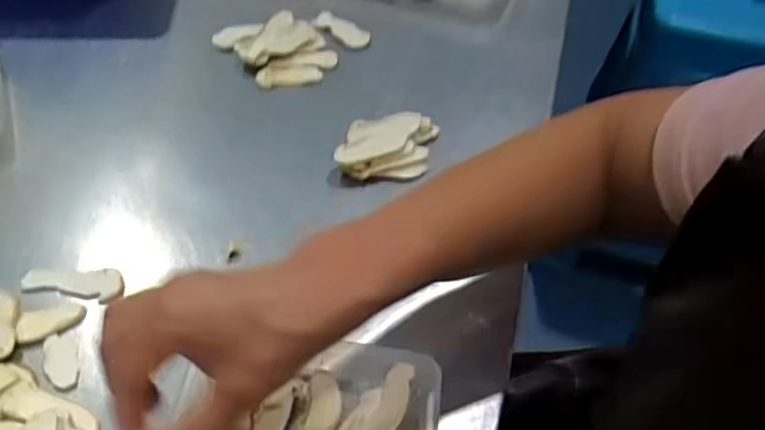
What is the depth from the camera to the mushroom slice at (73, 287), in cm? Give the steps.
Edge pixels: (20, 286), (124, 286)
Actual size parallel to the image plane ≈ 7.1 cm
Size in the image = 124 - 20 = 104 px
Focal length ≈ 670 px
Distance = focal length * actual size / size in the image = 670 * 7.1 / 104 = 45.7 cm
